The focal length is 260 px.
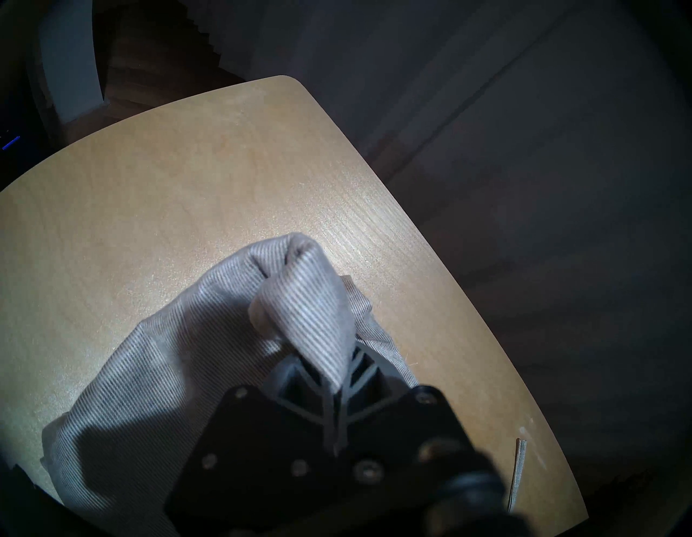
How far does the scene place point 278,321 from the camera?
10.3 centimetres

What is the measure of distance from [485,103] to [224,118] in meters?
0.64

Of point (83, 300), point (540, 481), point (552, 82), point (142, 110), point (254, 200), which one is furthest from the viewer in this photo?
point (142, 110)

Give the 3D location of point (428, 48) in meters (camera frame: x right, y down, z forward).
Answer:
(0.225, -0.557, 0.589)

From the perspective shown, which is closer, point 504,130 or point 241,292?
point 241,292

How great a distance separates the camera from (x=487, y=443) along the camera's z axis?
239 millimetres

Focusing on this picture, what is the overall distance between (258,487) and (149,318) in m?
0.15

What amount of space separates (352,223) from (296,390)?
17.7 centimetres

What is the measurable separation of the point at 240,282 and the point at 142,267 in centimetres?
7.9

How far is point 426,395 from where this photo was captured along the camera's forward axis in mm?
75

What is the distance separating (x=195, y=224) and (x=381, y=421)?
0.18m

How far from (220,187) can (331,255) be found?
10.5 cm

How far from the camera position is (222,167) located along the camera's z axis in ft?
0.68

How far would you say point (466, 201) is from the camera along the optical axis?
29.92 inches

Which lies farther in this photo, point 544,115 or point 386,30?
point 386,30

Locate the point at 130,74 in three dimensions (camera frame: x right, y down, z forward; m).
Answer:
(-0.949, -0.868, 0.927)

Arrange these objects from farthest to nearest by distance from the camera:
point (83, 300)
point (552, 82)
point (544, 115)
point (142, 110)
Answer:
point (142, 110) > point (544, 115) > point (552, 82) > point (83, 300)

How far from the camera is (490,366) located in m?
0.27

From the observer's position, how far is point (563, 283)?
675mm

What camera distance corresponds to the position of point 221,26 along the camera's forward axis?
102.2cm

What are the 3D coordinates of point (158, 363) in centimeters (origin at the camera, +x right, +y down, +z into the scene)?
(-10.3, 5.5, 13.6)

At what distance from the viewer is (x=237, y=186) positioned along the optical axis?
0.683 feet

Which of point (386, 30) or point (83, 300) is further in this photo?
point (386, 30)
